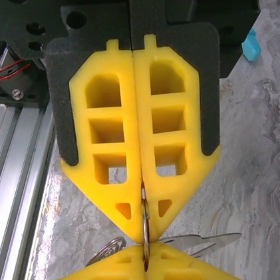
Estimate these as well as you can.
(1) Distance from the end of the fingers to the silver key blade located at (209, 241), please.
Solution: Right now, the silver key blade located at (209, 241) is 18.4 cm from the gripper tips.
